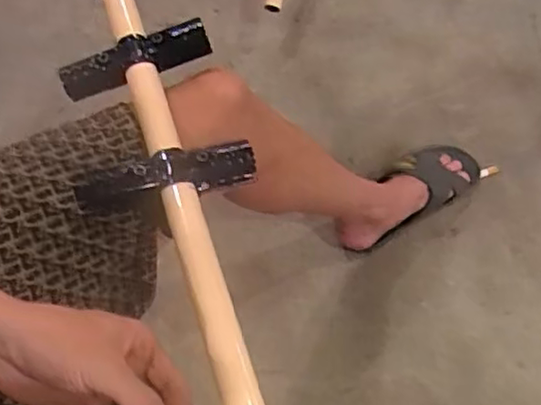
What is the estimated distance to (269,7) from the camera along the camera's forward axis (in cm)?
102.7

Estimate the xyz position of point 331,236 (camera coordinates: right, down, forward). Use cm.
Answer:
(9.4, 5.2, 99.8)

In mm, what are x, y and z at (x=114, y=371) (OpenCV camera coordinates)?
(-93, 101, 387)

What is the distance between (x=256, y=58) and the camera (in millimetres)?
1056

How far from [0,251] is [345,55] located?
2.478ft

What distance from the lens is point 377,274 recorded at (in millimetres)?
969

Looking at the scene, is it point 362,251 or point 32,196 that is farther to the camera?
point 362,251

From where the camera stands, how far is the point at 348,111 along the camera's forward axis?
1.063m

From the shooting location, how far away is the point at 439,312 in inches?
37.58

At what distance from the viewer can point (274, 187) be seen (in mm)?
682

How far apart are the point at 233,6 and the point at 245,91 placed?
0.560 meters

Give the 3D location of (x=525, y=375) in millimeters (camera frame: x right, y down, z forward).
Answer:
(372, 253, 944)

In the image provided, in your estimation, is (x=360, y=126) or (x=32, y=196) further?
(x=360, y=126)

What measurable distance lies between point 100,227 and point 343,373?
20.99 inches

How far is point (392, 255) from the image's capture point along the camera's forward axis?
974mm

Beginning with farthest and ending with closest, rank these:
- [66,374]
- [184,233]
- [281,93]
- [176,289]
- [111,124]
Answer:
[281,93] → [176,289] → [111,124] → [184,233] → [66,374]

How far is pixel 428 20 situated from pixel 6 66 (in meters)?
0.743

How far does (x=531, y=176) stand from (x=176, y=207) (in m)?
0.740

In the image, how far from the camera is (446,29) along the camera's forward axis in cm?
115.6

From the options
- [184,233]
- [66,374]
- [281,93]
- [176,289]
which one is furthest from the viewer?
[281,93]

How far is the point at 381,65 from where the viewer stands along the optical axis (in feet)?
3.629

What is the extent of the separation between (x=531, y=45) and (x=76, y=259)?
938 millimetres
